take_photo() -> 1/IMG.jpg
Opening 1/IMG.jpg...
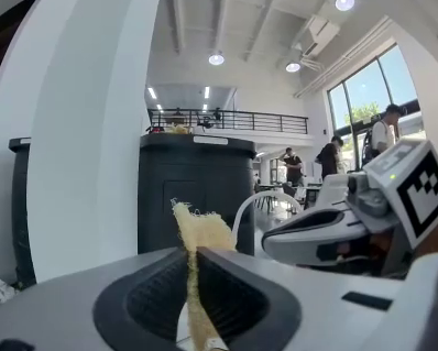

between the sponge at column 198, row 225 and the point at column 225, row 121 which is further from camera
the point at column 225, row 121
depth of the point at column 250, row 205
0.73 m
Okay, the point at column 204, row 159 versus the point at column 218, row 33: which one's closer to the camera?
the point at column 204, row 159
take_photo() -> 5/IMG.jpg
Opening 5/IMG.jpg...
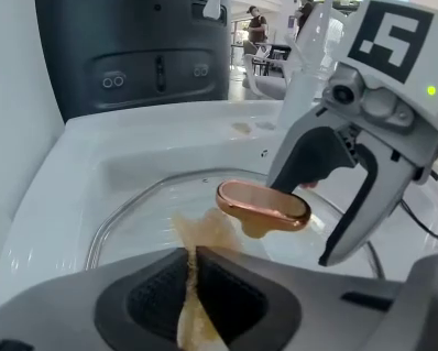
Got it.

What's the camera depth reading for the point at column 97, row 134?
0.22 m
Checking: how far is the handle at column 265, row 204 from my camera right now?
0.13 m
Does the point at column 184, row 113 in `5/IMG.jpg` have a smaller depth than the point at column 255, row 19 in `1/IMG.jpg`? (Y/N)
Y
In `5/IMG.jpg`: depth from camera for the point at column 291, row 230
0.12 m
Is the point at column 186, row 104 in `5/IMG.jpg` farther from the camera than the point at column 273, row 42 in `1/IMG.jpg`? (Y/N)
N
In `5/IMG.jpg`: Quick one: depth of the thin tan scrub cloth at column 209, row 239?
0.12 m
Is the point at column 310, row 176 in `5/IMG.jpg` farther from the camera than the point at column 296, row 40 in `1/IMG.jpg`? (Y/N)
N
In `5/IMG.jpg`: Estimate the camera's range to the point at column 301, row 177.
0.18 m
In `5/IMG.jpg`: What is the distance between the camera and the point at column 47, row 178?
0.13 m
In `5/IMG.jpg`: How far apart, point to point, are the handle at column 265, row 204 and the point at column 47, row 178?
0.24 m
